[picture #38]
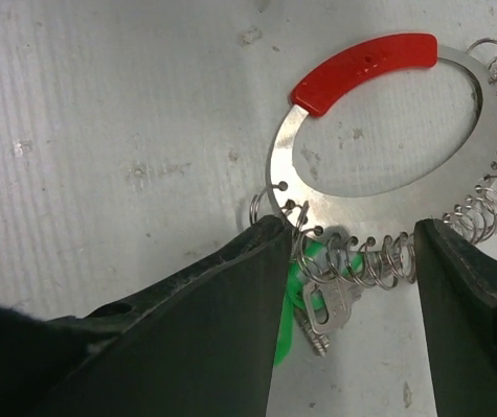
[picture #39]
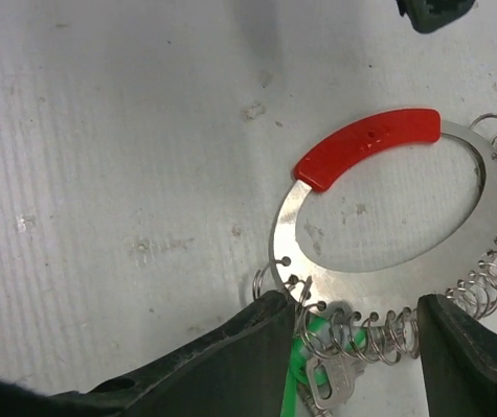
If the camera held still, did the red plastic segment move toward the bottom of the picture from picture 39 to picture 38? no
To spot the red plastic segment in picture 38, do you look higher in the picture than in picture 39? yes
